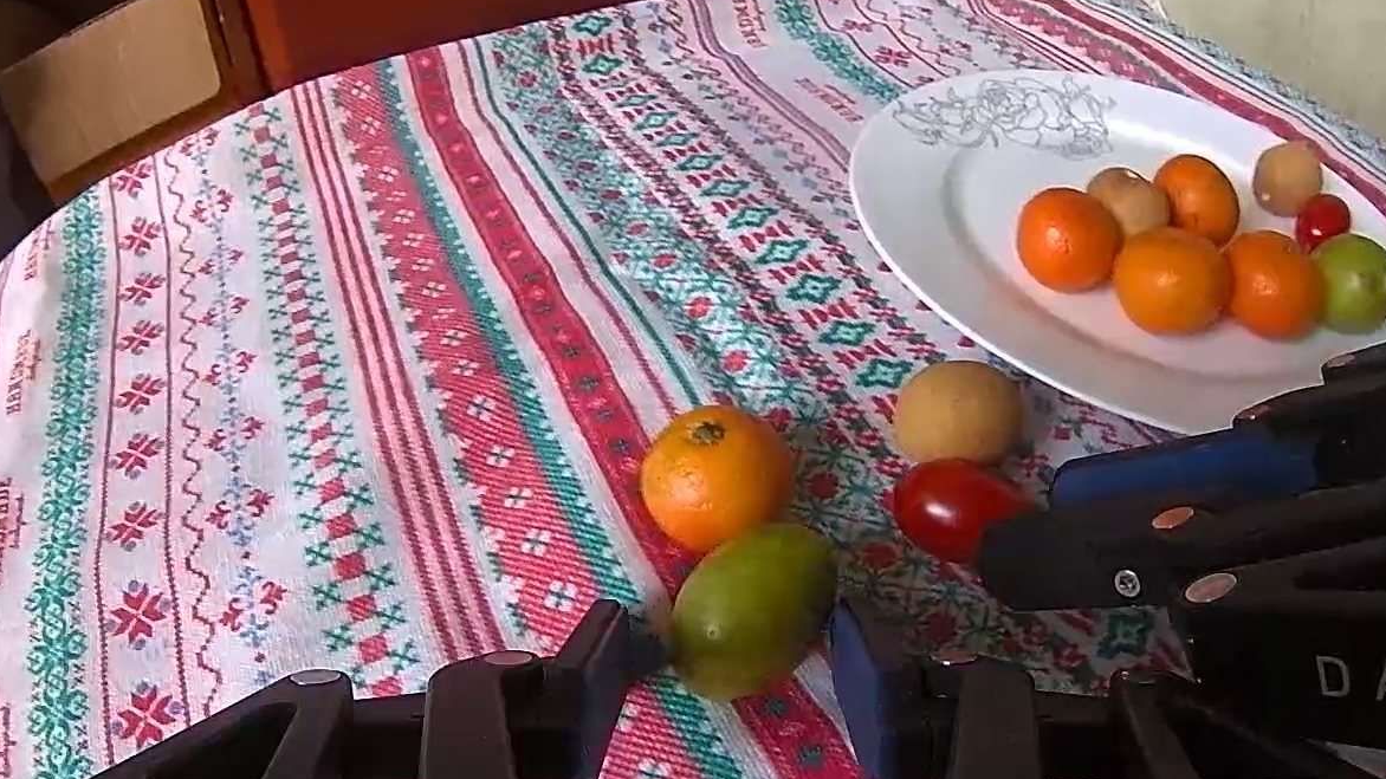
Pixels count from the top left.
Operator: What is the longest dimension of the green fruit @ (x=755, y=603) in m? Return JSON.
Robot: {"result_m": 0.037}
Operator: Which is farther away in this picture, the green fruit @ (x=755, y=603) or the small orange @ (x=716, y=475)? Return JSON.
Robot: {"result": "small orange"}
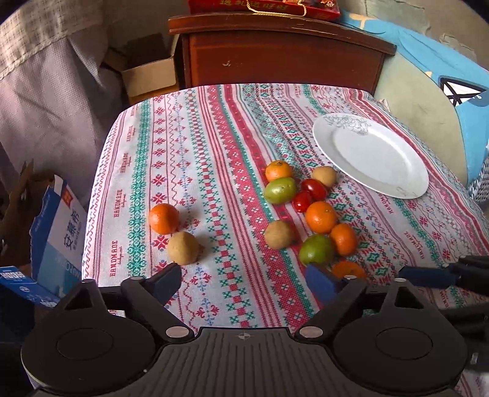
Operator: Which is farther away in this picture, the green fruit @ (x=281, y=191) or the tan fruit @ (x=182, y=248)? Return JSON.
Robot: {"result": "green fruit"}
